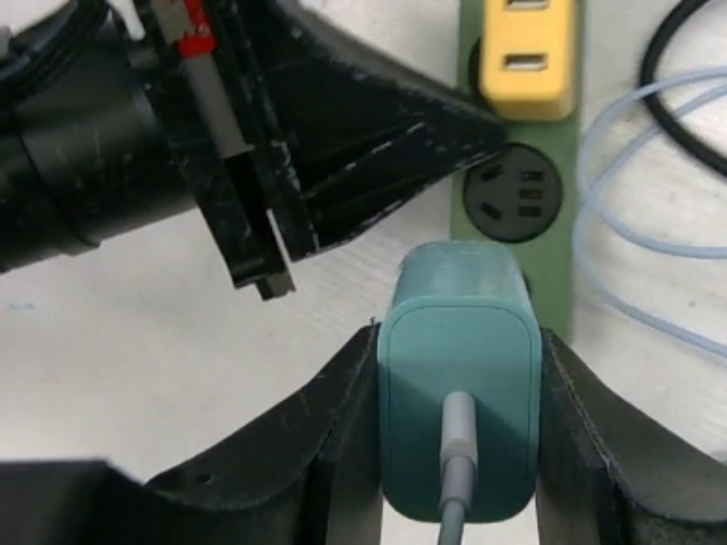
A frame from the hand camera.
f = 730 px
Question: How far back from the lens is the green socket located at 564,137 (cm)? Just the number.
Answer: 25.0

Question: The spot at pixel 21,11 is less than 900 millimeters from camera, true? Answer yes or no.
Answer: yes

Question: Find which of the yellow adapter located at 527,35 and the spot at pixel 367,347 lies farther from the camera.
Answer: yellow adapter located at 527,35

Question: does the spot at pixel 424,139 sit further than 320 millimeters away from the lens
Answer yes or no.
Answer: no

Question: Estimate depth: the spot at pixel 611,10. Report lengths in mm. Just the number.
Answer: 265

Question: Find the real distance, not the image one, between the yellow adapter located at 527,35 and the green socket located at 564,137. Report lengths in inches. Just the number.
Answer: 2.2

